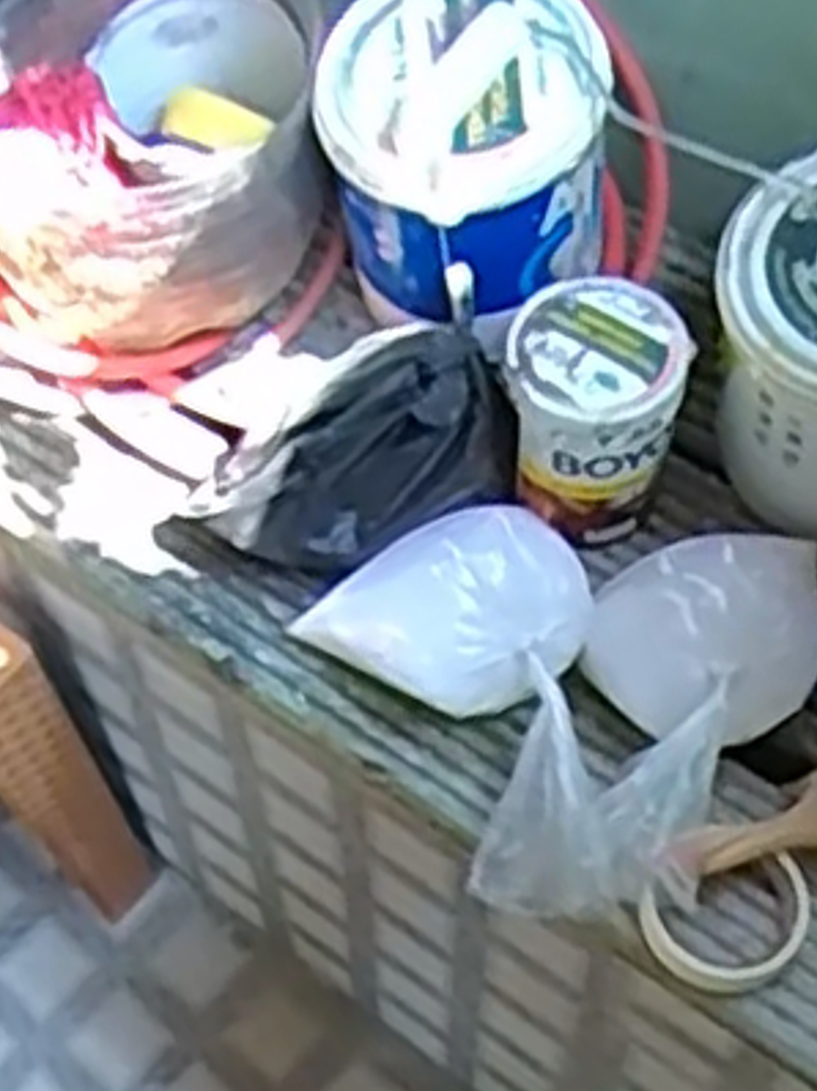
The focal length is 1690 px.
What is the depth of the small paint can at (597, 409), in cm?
108.3
